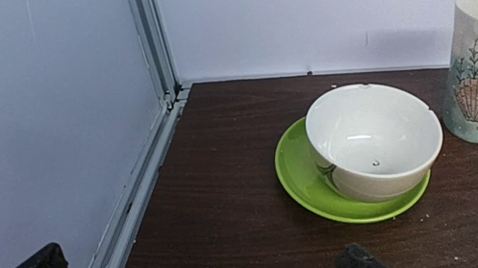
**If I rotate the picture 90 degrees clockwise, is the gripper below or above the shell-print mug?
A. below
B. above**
B

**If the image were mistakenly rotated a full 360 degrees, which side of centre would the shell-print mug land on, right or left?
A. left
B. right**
B

